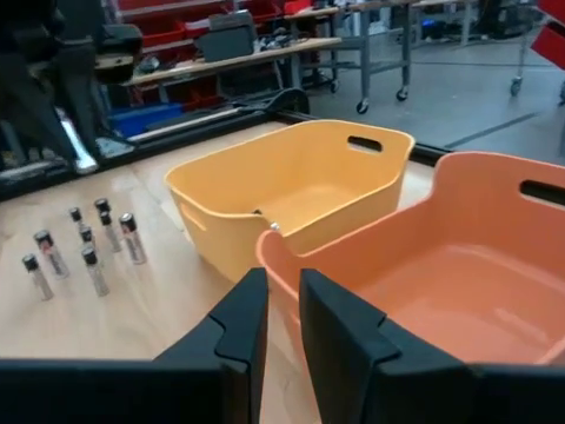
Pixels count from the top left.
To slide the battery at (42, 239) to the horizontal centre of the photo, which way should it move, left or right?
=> right
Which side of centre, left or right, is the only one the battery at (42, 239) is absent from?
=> right
